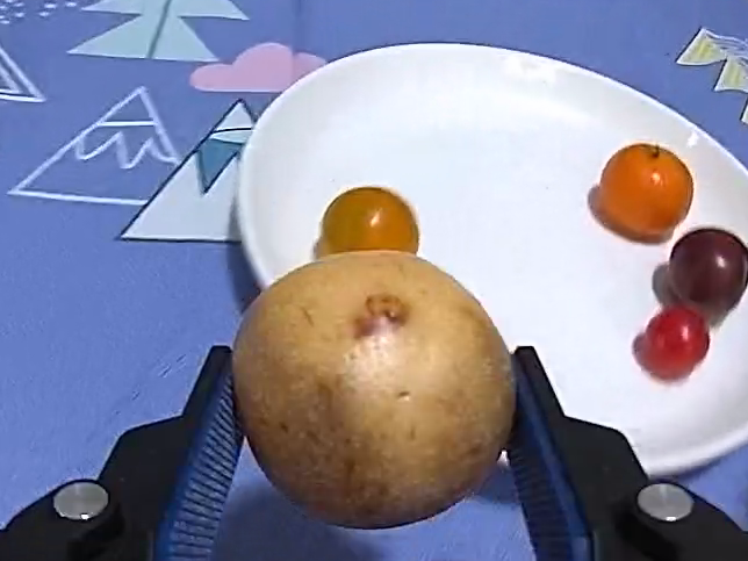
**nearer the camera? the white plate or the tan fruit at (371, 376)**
tan fruit

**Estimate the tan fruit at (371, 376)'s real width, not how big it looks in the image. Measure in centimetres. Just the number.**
4.2

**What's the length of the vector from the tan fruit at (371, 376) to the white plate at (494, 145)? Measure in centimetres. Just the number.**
28.3

